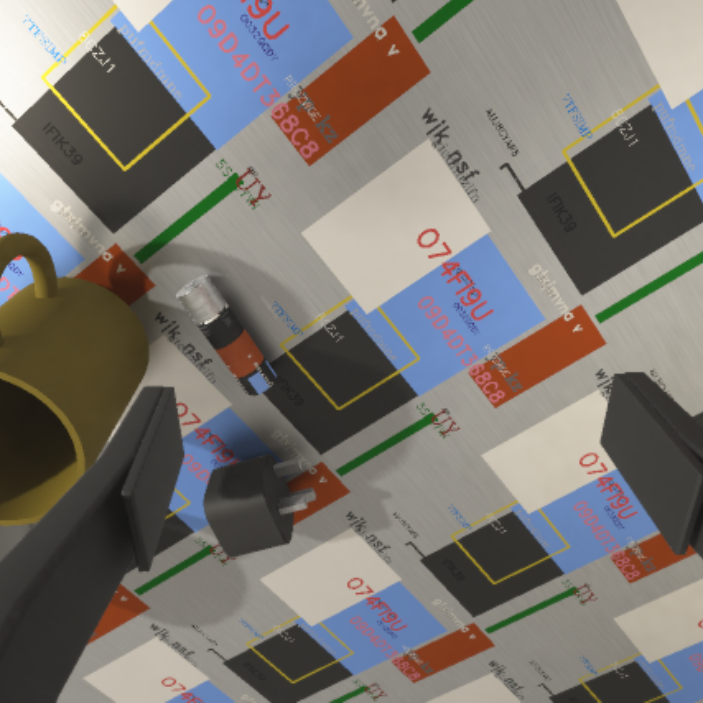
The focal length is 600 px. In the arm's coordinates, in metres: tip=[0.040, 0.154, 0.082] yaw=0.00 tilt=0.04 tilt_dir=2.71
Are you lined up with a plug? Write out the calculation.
Plug: pixel (254, 504)
Going straight down, the gripper lands at: (366, 221)
Error right in the picture ≈ -0.059 m
Error up in the picture ≈ -0.140 m
Picture right, in the arm's axes = (cos(yaw), sin(yaw)) = (cos(0.00), sin(0.00)) = (1.000, 0.000)
Picture up, in the arm's axes = (-sin(yaw), cos(yaw)) = (0.000, 1.000)
Move = error right · picture right + error up · picture up = -0.059 · (1.000, 0.000) + (-0.140) · (0.000, 1.000) = (-0.059, -0.140) m
New position = tip + move = (0.040, 0.154) + (-0.059, -0.140) = (-0.019, 0.014) m
Distance to move = √((-0.059)² + (-0.140)²) = 0.152 m
Lined up (within 0.02 m)? 0.152 ≥ 0.02, so no
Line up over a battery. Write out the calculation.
Battery: pixel (226, 335)
Going straight down, the gripper lands at: (366, 221)
Error right in the picture ≈ -0.069 m
Error up in the picture ≈ -0.051 m
Picture right, in the arm's axes = (cos(yaw), sin(yaw)) = (cos(0.00), sin(0.00)) = (1.000, 0.000)
Picture up, in the arm's axes = (-sin(yaw), cos(yaw)) = (0.000, 1.000)
Move = error right · picture right + error up · picture up = -0.069 · (1.000, 0.000) + (-0.051) · (0.000, 1.000) = (-0.069, -0.051) m
New position = tip + move = (0.040, 0.154) + (-0.069, -0.051) = (-0.029, 0.103) m
Distance to move = √((-0.069)² + (-0.051)²) = 0.086 m
Lined up already (within 0.02 m)? 0.086 ≥ 0.02, so no
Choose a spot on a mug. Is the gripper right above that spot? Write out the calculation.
Mug: pixel (2, 427)
Going straight down, the gripper lands at: (366, 221)
Error right in the picture ≈ -0.180 m
Error up in the picture ≈ -0.090 m
Picture right, in the arm's axes = (cos(yaw), sin(yaw)) = (cos(0.00), sin(0.00)) = (1.000, 0.000)
Picture up, in the arm's axes = (-sin(yaw), cos(yaw)) = (0.000, 1.000)
Move = error right · picture right + error up · picture up = -0.180 · (1.000, 0.000) + (-0.090) · (0.000, 1.000) = (-0.180, -0.090) m
New position = tip + move = (0.040, 0.154) + (-0.180, -0.090) = (-0.140, 0.064) m
Distance to move = √((-0.180)² + (-0.090)²) = 0.201 m
Lined up (within 0.02 m)? 0.201 ≥ 0.02, so no
